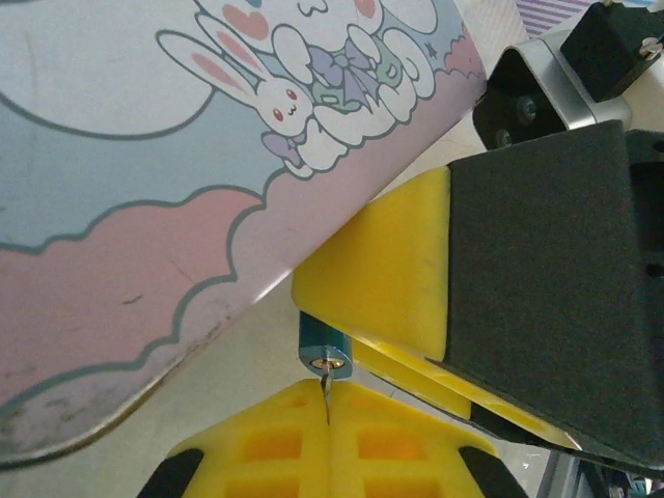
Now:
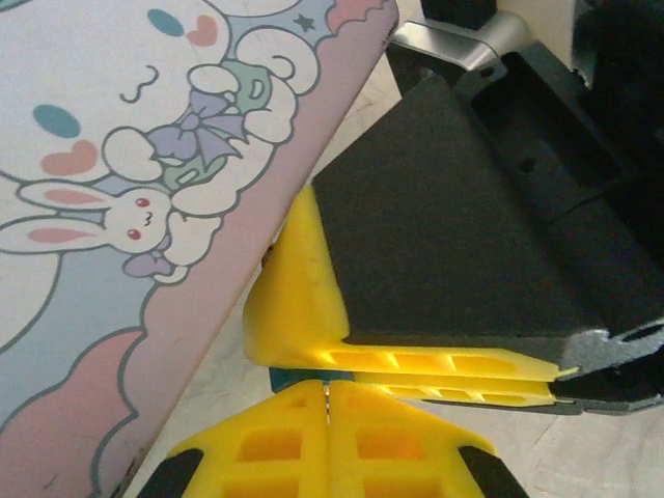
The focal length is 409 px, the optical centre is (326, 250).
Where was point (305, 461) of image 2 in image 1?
on the gripper
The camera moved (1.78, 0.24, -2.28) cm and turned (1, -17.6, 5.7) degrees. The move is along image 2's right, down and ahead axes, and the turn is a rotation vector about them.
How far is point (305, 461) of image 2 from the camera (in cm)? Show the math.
Same point in image 1: it moves with the camera, so can't triangulate
Estimated depth ≈ 6.1 cm
